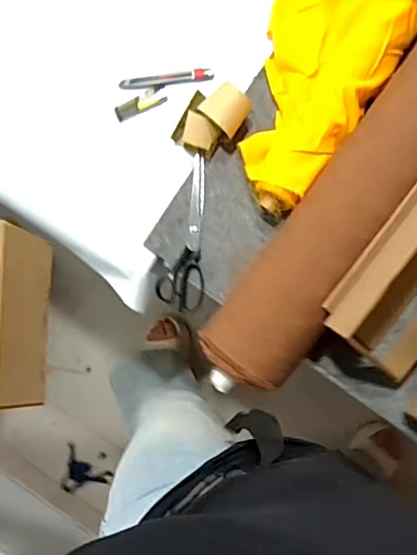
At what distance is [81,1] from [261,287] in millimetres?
531

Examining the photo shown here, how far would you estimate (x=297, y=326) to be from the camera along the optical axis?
64.6cm

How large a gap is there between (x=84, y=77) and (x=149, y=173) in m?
0.182

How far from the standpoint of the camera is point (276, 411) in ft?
4.132

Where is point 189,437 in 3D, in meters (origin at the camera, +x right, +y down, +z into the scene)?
(-0.025, 0.214, 0.679)

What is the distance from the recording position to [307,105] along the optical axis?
2.387 feet

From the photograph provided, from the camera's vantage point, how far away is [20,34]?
0.824 metres

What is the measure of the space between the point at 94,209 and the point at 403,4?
1.659 ft

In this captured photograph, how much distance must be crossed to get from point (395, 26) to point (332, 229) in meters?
0.297

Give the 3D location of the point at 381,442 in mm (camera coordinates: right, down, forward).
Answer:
(453, 436, 1352)

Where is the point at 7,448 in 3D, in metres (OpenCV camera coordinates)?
(-0.584, 0.498, 1.476)

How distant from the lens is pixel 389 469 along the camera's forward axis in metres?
1.310

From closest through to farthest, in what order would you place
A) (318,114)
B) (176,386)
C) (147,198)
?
(318,114)
(147,198)
(176,386)

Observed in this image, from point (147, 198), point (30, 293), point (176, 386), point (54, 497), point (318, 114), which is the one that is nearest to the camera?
point (30, 293)

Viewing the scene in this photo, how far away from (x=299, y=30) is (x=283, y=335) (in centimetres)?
44.2

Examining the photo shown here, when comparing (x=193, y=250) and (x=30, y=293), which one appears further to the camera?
(x=193, y=250)

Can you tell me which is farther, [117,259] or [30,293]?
[117,259]

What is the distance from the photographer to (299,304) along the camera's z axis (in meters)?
0.643

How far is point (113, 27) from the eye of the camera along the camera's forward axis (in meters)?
0.813

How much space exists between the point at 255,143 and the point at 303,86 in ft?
0.336

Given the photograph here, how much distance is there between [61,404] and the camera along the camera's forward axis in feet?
5.071

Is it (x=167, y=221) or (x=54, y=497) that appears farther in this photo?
(x=54, y=497)

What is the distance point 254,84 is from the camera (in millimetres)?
775
